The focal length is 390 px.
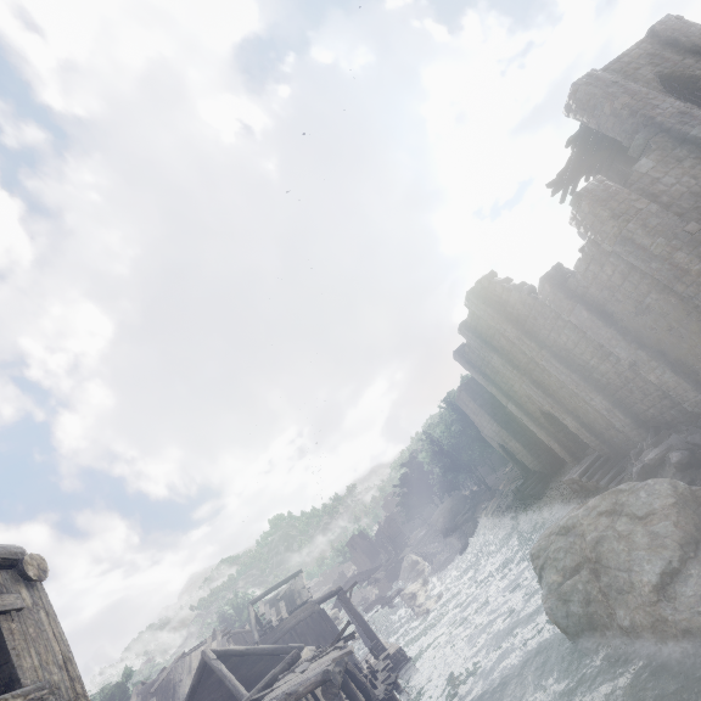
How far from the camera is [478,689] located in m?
16.7

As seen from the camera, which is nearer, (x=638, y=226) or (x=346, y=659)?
(x=638, y=226)

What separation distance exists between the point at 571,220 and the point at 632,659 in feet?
47.1

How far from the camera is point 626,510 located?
12.1 m

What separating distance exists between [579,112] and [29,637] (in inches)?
902

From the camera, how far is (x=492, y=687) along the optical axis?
52.6 feet

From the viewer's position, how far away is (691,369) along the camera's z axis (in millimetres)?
15222

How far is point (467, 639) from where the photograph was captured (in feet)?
73.4

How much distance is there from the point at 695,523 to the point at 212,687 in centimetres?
2274

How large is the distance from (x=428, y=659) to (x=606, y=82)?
32269 millimetres

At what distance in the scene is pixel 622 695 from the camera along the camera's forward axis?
10597 millimetres

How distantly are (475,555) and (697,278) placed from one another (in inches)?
1351

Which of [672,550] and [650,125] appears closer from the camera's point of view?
[672,550]

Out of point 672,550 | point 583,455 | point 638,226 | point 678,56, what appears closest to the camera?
point 672,550

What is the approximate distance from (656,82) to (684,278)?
30.6 feet

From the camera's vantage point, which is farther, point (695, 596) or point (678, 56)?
point (678, 56)

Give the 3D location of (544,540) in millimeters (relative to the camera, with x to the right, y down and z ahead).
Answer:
(8041, 7918, 15912)

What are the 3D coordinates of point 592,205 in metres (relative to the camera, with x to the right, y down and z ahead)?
(8.41, -5.03, 13.65)

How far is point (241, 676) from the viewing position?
64.9ft

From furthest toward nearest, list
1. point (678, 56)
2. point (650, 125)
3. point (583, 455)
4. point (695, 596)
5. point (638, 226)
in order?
point (583, 455) → point (678, 56) → point (650, 125) → point (638, 226) → point (695, 596)

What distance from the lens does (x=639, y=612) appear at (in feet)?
35.2

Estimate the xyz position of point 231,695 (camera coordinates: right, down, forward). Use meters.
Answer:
(-6.04, 17.60, 19.43)

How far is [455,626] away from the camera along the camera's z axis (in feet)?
85.1
